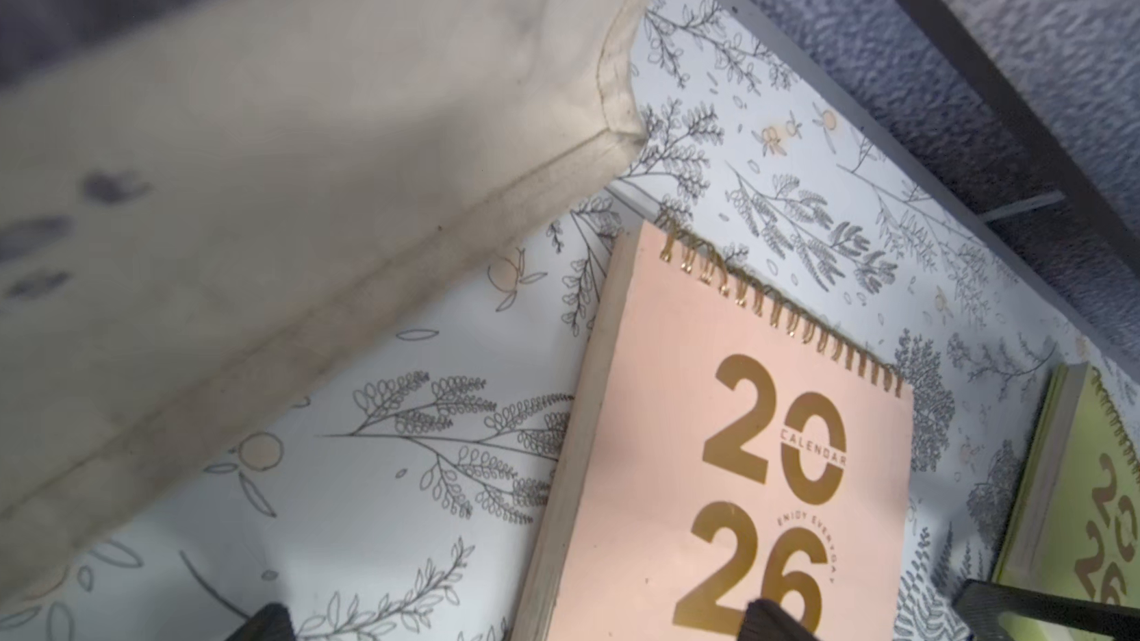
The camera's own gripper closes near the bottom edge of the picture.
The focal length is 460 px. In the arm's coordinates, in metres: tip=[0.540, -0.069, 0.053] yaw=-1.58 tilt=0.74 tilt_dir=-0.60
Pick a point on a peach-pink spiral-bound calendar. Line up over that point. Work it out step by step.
Peach-pink spiral-bound calendar: at (731, 489)
Going straight down, the gripper lands at: (463, 578)
Gap right in the image ≈ 0.084 m
Gap up in the image ≈ 0.018 m
Image right, in the arm's axes = (cos(yaw), sin(yaw)) = (cos(-1.58), sin(-1.58)) = (-0.009, -1.000)
Image up, in the arm's axes = (-sin(yaw), cos(yaw)) = (1.000, -0.009)
Move = gap right × image right + gap up × image up = 0.084 × (-0.009, -1.000) + 0.018 × (1.000, -0.009) = (0.017, -0.084) m
Target = tip + move = (0.540, -0.069) + (0.017, -0.084) = (0.557, -0.153) m
Length of the move = √(0.017² + (-0.084)²) = 0.086 m
Lined up before the move (within 0.02 m)? 0.086 ≥ 0.02, so no
